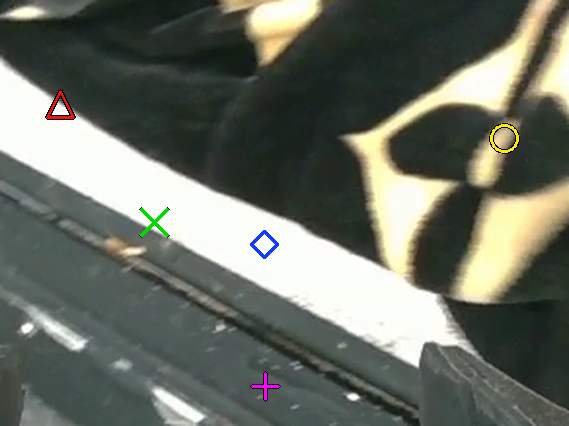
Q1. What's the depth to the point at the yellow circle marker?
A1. 235mm.

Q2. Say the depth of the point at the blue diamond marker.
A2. 423mm.

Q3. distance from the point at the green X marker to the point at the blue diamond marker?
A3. 75mm.

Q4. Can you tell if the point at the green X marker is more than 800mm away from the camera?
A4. No.

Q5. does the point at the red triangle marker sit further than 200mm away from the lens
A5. Yes.

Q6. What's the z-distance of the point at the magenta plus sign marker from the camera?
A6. 435mm.

